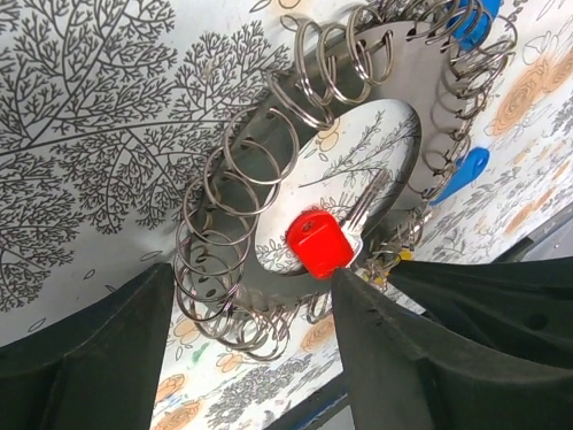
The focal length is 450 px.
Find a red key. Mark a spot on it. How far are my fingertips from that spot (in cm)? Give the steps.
Where the fingertips would meet: pixel (249, 275), depth ≈ 14.9 cm
Red key: pixel (315, 236), depth ≈ 18.8 cm
Forward = object depth - fingertip depth = 18.8 - 14.9 = 3.9 cm
Right of the fingertips ≈ 2.7 cm
Down from the fingertips ≈ -1.1 cm
Total distance = sqrt(forward^2 + right^2 + down^2) = sqrt(3.9^2 + 2.7^2 + (-1.1)^2) = 4.9 cm
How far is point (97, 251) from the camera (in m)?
0.127
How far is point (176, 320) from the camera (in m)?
0.174
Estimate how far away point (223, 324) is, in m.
0.194
